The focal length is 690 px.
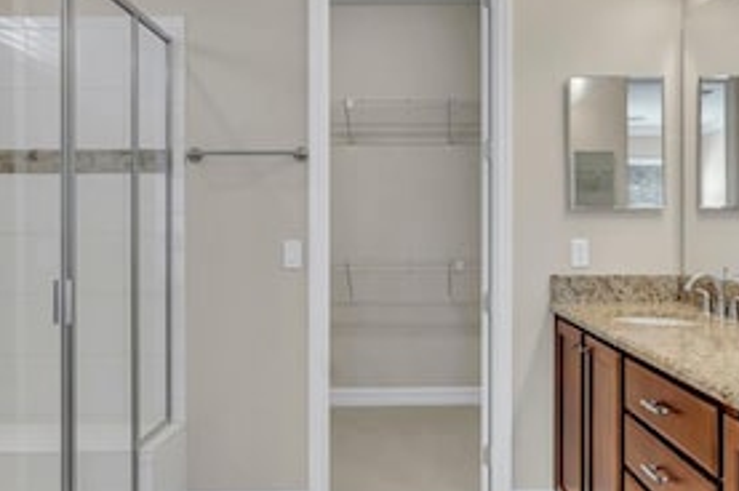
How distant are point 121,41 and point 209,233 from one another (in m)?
0.79

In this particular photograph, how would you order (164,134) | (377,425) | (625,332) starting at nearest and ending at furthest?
(625,332), (164,134), (377,425)

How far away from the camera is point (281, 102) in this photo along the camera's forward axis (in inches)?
109

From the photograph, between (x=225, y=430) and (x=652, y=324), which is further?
(x=225, y=430)

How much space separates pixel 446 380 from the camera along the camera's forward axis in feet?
15.1

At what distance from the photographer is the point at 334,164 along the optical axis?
4605 mm

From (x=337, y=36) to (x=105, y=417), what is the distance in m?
2.98

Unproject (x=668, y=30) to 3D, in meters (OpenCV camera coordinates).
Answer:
(1.22, -0.87, 2.71)

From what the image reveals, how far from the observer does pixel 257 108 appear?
2.78 m

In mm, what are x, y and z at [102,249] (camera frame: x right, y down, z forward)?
(-835, 11, 2273)

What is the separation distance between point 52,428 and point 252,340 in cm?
90

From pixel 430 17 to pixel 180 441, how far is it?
304cm

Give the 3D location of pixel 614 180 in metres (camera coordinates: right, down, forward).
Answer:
(0.99, -0.26, 2.71)

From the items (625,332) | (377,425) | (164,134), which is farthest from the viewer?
(377,425)

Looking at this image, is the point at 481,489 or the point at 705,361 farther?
the point at 481,489

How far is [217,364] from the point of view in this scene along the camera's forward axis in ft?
9.25

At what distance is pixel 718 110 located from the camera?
8.16 feet

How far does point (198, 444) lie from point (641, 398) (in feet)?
5.85

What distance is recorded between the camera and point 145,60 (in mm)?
2563

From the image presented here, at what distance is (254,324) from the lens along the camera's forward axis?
2.81m

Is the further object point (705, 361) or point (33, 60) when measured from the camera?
point (33, 60)

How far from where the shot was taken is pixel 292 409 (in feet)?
9.20

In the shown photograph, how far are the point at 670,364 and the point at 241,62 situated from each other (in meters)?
2.00
